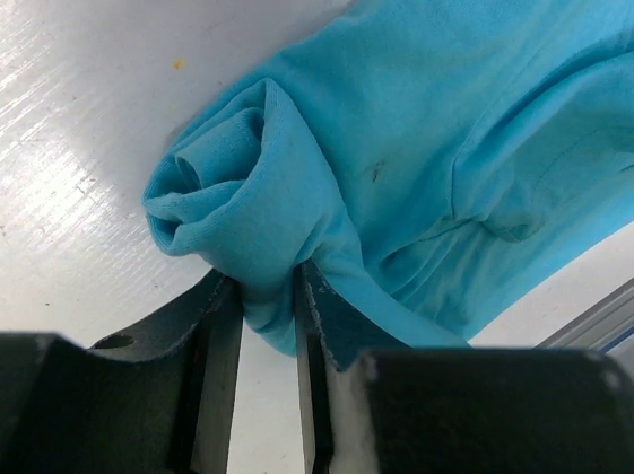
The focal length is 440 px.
**Fingertips to the teal cloth at column 449, row 143, what's the distance, in centimeters?**
About 7.9cm straight-line.

